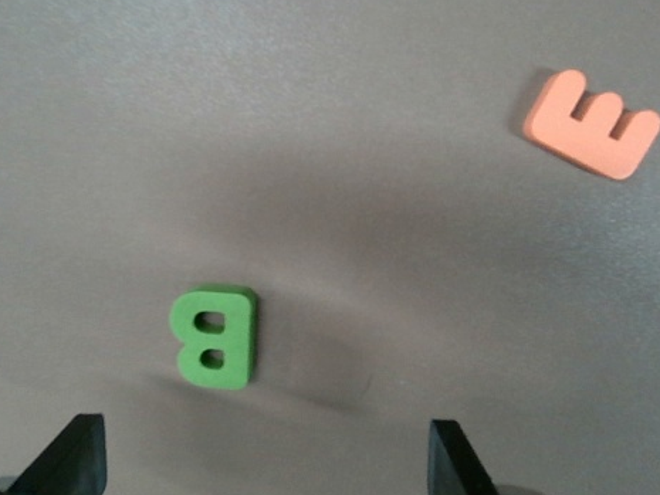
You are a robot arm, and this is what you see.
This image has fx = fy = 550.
> Report the depth value at pixel (81, 173). [millimetres]
164mm
> Find the distance between pixel (532, 321) and the camera. [millimetres]
171mm
> Give the 3D distance separating pixel (132, 257) and pixel (198, 299). [millimetres]
26mm
> How much distance separates the camera from pixel (463, 311)? [millimetres]
171mm
> At what distance from the camera does pixel (198, 299) appear? [millimetres]
164mm
> How far is pixel (575, 26) from where the picture was taken? [millimetres]
153mm
> Compute the depth of pixel (568, 88) in camera coordinates. [millimetres]
149mm
